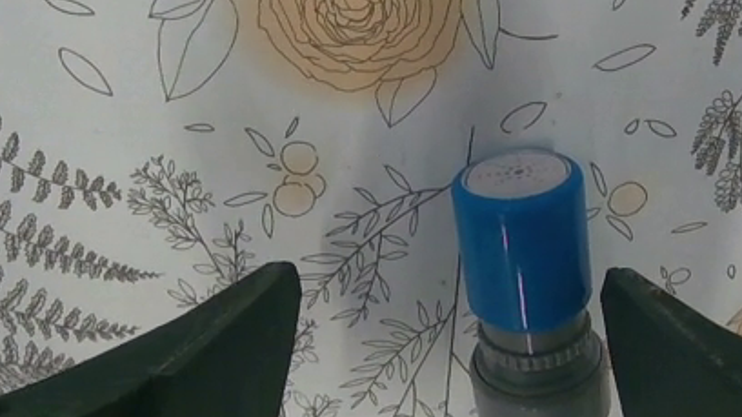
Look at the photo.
Q1. sideways offset the blue cap vs gripper
Roughly is fine.
A1. right 14mm

Q2. Distance of the blue cap from the lens? Roughly is fine.
A2. roughly 137mm

